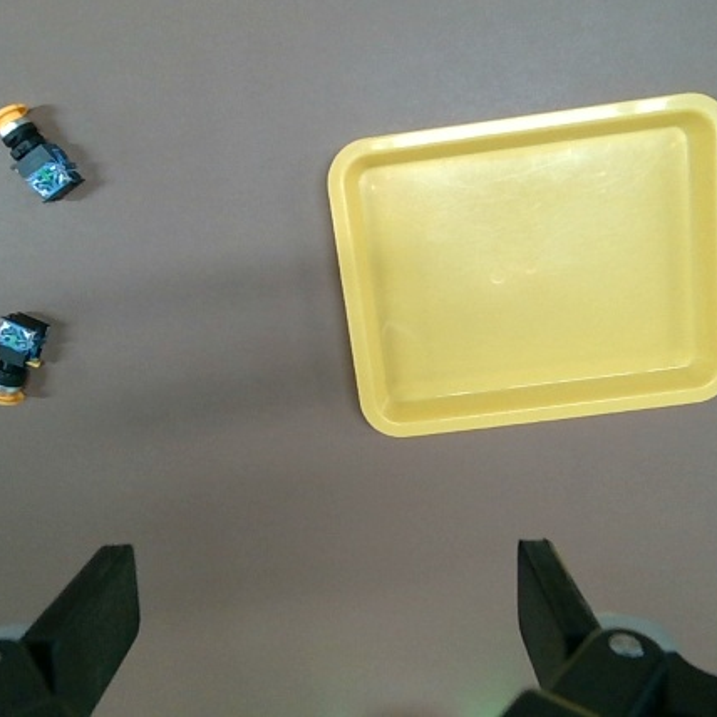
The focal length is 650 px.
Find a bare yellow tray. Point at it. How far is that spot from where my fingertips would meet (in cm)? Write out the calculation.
Where the fingertips would meet: at (328, 553), depth ≈ 16.4 cm
Bare yellow tray: at (349, 297), depth ≈ 56.3 cm
Forward = object depth − fingertip depth = 56.3 − 16.4 = 39.9 cm
Right of the fingertips ≈ -0.8 cm
Down from the fingertips ≈ -7.7 cm
Total distance = √(forward² + right² + down²) = √(39.9² + (-0.8)² + (-7.7)²) = 40.6 cm
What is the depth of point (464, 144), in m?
0.54
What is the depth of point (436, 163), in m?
0.56
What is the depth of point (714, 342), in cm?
56.7
